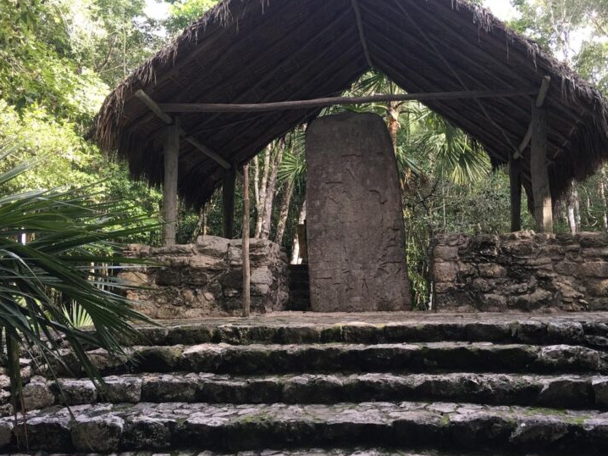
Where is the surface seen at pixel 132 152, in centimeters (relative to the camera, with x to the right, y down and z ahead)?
(-193, -85, 653)

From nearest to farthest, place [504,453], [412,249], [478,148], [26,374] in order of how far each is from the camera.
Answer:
[504,453] → [26,374] → [478,148] → [412,249]

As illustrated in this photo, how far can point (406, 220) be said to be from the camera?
14.0 metres

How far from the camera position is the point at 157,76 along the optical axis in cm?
566

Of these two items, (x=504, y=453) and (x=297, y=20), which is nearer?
(x=504, y=453)

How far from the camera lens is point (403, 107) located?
12.4m

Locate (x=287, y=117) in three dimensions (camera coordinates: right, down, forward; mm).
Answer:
(-216, -1477, 7613)

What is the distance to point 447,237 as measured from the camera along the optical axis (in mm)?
5640

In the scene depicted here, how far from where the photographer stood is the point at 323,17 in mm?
6154

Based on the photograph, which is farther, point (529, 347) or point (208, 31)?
point (208, 31)

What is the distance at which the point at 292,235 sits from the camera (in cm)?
1553

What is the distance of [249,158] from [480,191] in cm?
840

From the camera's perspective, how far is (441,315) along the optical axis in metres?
4.91

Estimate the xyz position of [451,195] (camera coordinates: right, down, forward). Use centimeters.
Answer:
(386, -85, 1476)

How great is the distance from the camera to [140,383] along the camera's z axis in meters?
3.64

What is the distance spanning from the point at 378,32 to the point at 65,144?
19.5 feet

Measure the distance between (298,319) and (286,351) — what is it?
1.21m

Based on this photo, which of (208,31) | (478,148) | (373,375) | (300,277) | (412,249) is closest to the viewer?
(373,375)

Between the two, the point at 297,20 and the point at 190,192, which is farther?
the point at 190,192

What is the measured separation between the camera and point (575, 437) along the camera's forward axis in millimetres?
2736

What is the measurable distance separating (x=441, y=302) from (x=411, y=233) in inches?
323

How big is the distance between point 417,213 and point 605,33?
287 inches

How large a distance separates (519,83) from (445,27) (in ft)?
3.33
